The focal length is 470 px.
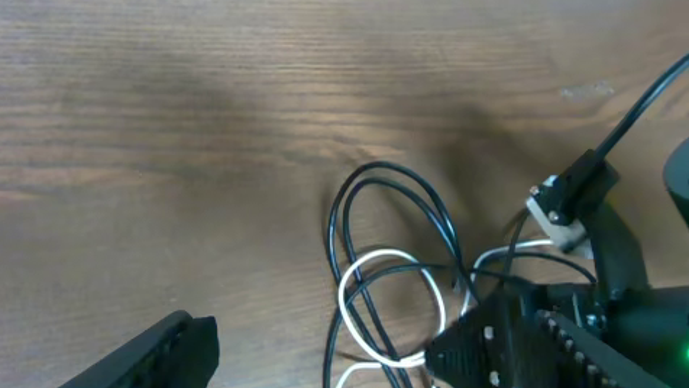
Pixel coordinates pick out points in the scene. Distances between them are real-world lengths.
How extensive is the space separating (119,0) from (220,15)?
79 millimetres

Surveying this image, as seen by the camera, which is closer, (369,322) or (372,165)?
(369,322)

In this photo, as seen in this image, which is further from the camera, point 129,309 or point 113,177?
point 113,177

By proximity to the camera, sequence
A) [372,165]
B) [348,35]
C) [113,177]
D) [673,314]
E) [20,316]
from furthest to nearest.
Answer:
[348,35] → [372,165] → [113,177] → [20,316] → [673,314]

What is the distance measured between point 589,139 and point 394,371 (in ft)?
1.048

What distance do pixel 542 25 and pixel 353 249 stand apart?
36.1 cm

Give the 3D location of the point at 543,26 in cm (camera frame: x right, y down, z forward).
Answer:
(23.0, -19.3, 52.2)

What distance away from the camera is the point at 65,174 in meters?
0.324

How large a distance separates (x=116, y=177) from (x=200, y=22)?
15.1cm

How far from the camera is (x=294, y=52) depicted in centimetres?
41.0

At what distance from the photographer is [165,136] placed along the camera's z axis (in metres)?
0.352

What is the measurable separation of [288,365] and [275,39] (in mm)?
266

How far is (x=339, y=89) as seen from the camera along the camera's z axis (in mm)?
410

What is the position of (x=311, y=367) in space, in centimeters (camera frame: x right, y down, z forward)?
(-2.2, 11.7, 32.5)

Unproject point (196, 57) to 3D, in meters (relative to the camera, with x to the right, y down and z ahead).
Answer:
(-0.120, -0.111, 0.382)

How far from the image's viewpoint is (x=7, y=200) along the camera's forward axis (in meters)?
0.308

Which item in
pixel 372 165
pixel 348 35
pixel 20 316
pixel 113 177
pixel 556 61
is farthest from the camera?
pixel 556 61

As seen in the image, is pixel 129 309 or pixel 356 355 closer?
pixel 129 309

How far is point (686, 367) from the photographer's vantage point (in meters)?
0.190

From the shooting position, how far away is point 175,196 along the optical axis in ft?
1.112

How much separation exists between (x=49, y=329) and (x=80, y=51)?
0.199 m

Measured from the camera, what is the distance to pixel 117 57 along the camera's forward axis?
1.190ft

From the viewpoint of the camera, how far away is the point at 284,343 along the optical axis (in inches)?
12.79
